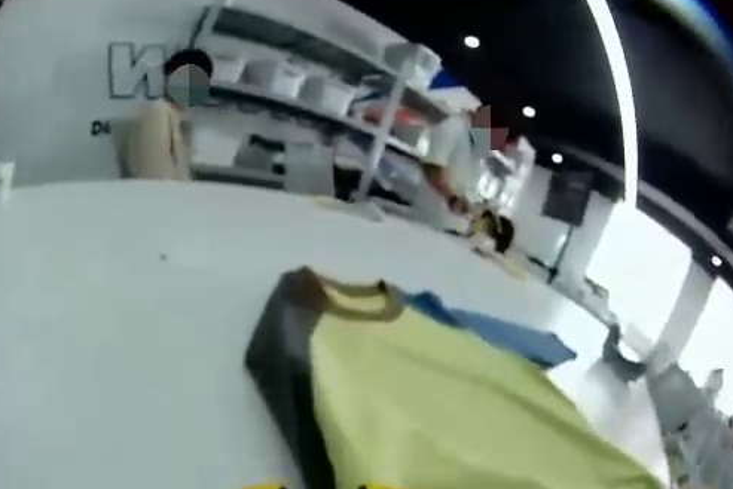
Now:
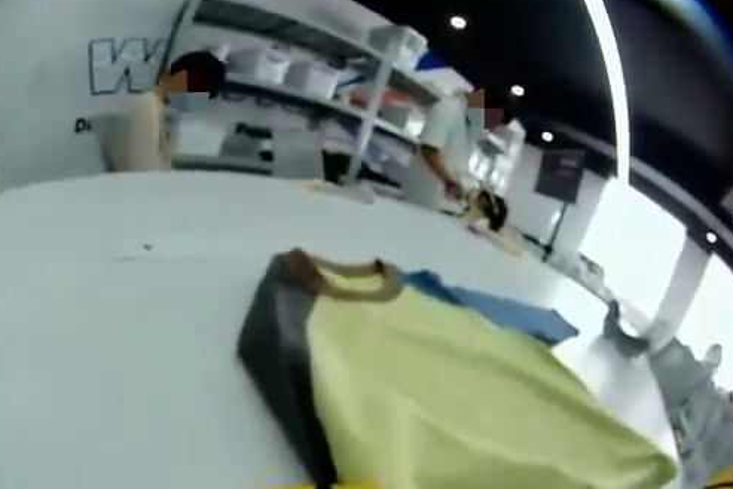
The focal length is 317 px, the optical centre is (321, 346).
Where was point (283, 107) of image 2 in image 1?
[297, 121]
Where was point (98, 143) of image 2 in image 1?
[115, 147]
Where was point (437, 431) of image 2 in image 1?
[428, 445]
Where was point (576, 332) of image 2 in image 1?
[573, 355]
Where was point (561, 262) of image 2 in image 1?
[566, 284]
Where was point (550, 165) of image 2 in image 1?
[559, 187]
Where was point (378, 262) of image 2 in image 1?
[381, 283]
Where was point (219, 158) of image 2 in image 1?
[233, 168]
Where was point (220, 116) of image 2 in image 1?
[235, 127]
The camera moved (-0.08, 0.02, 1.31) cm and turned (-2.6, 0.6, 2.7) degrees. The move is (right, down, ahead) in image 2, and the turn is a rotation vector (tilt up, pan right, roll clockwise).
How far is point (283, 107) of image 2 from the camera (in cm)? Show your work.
Match in image 1: (297, 121)
Lens distortion: too large to triangulate
Depth ≈ 213.5 cm
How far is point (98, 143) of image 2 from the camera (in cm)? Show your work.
Match in image 1: (115, 147)
Lens distortion: too large to triangulate
Depth ≈ 77.8 cm
